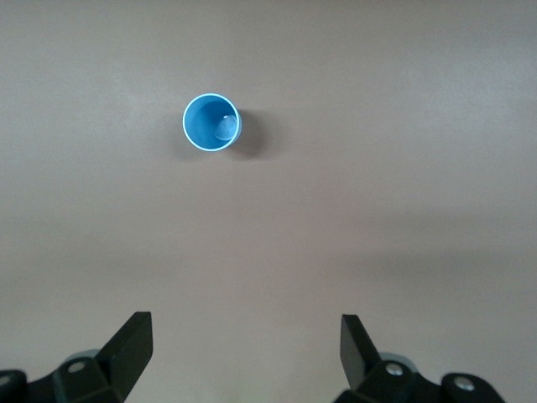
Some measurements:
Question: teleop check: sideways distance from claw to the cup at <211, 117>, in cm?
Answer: Left by 8.2 cm.

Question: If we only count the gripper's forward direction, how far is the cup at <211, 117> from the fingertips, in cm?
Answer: 38.9 cm.

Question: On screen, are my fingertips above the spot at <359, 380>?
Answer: Yes.

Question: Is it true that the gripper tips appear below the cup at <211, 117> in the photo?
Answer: Yes.

